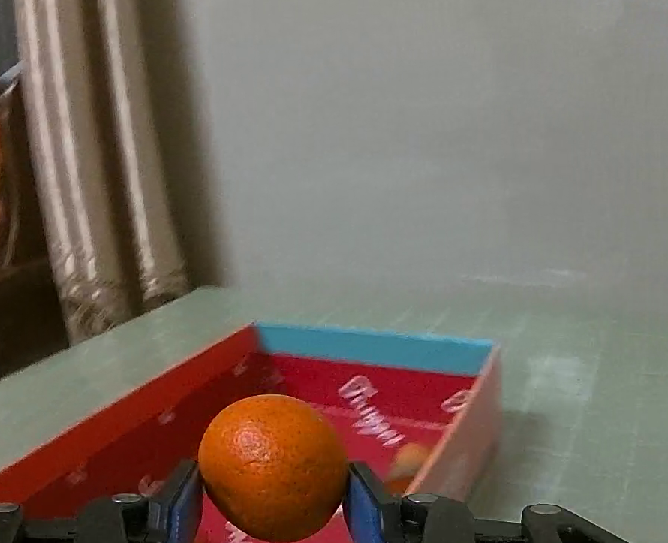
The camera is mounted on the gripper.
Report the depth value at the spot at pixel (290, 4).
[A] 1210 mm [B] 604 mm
B
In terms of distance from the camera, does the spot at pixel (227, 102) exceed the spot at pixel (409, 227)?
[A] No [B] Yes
B
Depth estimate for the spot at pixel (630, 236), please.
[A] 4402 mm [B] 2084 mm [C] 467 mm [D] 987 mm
C
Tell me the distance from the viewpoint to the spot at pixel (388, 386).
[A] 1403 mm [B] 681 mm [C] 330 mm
C
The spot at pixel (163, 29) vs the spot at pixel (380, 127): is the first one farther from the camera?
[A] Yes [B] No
A
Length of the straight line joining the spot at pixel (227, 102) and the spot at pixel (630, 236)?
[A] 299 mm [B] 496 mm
B
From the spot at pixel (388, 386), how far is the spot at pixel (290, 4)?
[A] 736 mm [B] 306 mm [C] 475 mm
C
